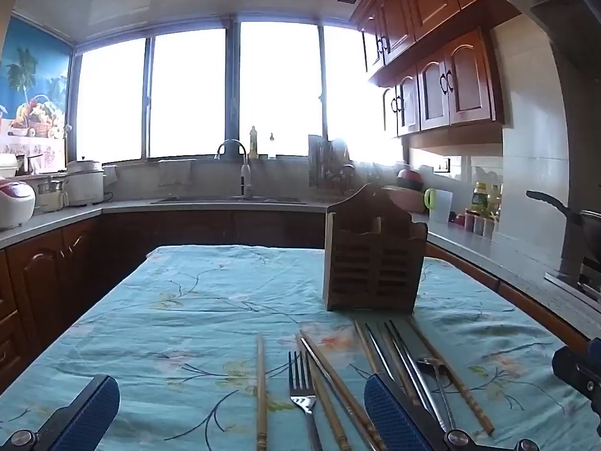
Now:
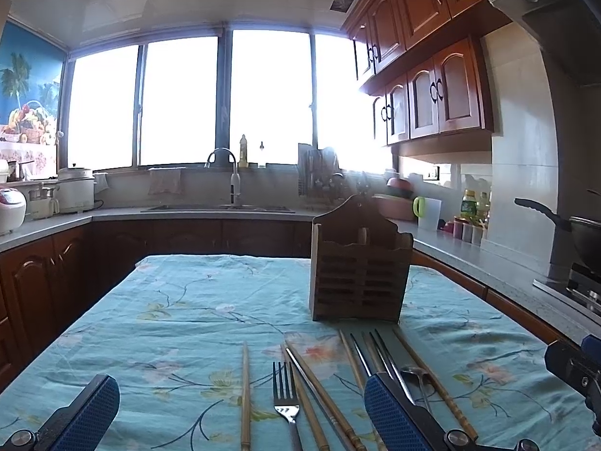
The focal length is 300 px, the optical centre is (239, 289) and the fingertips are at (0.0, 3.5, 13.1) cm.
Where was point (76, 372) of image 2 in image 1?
[88, 363]
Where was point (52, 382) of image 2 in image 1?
[63, 373]
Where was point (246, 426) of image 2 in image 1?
[262, 416]
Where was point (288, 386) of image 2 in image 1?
[304, 376]
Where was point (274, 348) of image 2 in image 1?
[289, 338]
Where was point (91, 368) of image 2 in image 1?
[103, 359]
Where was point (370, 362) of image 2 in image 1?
[385, 353]
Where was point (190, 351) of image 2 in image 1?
[204, 341]
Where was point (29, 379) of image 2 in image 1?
[39, 370]
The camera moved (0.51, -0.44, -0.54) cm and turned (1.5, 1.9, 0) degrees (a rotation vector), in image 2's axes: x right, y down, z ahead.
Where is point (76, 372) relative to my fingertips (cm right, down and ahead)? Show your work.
Match in image 1: (88, 363)
Lens distortion: too large to triangulate
Depth by eye ≈ 27.8 cm
Right of the camera ≈ -17.4 cm
Down from the camera ≈ 8.9 cm
From the fingertips = (right, down, depth) − fingertips = (-17.4, 8.9, 27.8) − (0.0, 3.5, 13.1) = (-17.4, 5.4, 14.7) cm
Between the fingers? no
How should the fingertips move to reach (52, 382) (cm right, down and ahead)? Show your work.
Match in image 1: (63, 373)
Lens distortion: too large to triangulate
Depth by eye ≈ 25.6 cm
Right of the camera ≈ -19.3 cm
Down from the camera ≈ 9.6 cm
From the fingertips = (right, down, depth) − fingertips = (-19.3, 9.6, 25.6) − (0.0, 3.5, 13.1) = (-19.3, 6.1, 12.5) cm
Between the fingers? no
